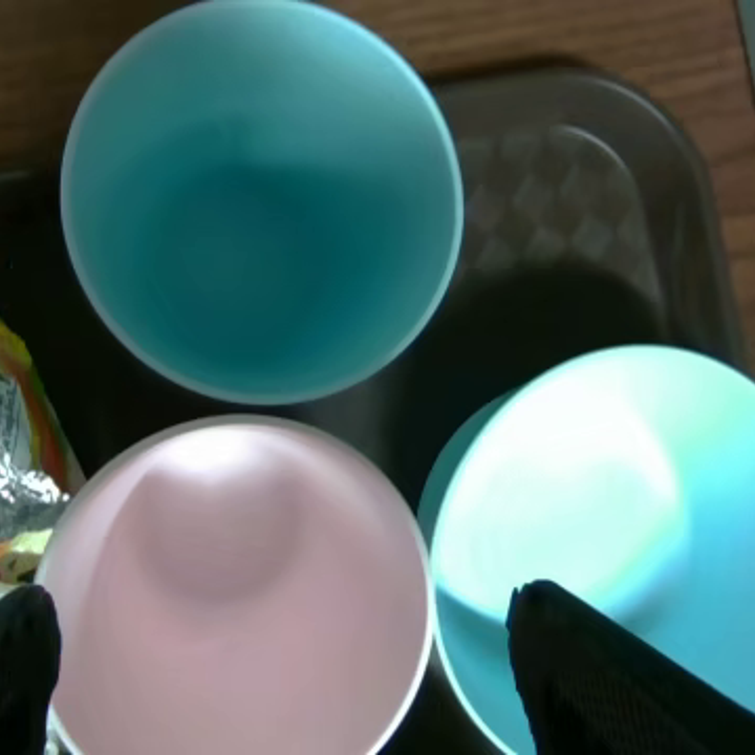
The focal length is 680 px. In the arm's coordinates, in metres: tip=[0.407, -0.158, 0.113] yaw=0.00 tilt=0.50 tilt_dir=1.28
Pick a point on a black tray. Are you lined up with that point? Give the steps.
Black tray: at (590, 265)
Going straight down, the gripper lands at: (223, 496)
Error right in the picture ≈ 0.121 m
Error up in the picture ≈ 0.076 m
Picture right, in the arm's axes = (cos(yaw), sin(yaw)) = (cos(0.00), sin(0.00)) = (1.000, 0.000)
Picture up, in the arm's axes = (-sin(yaw), cos(yaw)) = (0.000, 1.000)
Move = error right × picture right + error up × picture up = 0.121 × (1.000, 0.000) + 0.076 × (0.000, 1.000) = (0.121, 0.076) m
Target = tip + move = (0.407, -0.158) + (0.121, 0.076) = (0.528, -0.082) m
Length of the move = √(0.121² + 0.076²) = 0.143 m
Lined up (within 0.02 m)? 0.143 ≥ 0.02, so no
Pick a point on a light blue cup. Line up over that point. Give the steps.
Light blue cup: at (265, 187)
Going straight down, the gripper lands at: (223, 496)
Error right in the picture ≈ 0.010 m
Error up in the picture ≈ 0.092 m
Picture right, in the arm's axes = (cos(yaw), sin(yaw)) = (cos(0.00), sin(0.00)) = (1.000, 0.000)
Picture up, in the arm's axes = (-sin(yaw), cos(yaw)) = (0.000, 1.000)
Move = error right × picture right + error up × picture up = 0.010 × (1.000, 0.000) + 0.092 × (0.000, 1.000) = (0.010, 0.092) m
Target = tip + move = (0.407, -0.158) + (0.010, 0.092) = (0.417, -0.066) m
Length of the move = √(0.010² + 0.092²) = 0.093 m
Lined up already (within 0.02 m)? 0.093 ≥ 0.02, so no
